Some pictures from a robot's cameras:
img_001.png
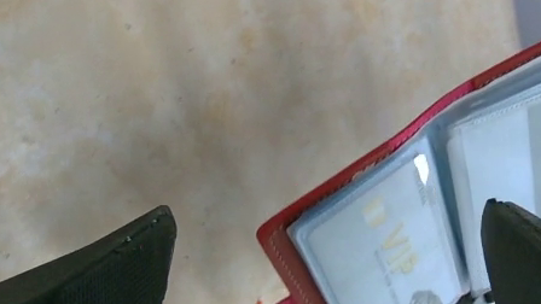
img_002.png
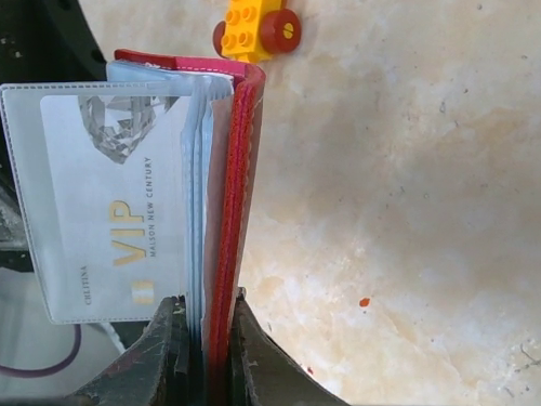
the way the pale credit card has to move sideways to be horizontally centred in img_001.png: left.
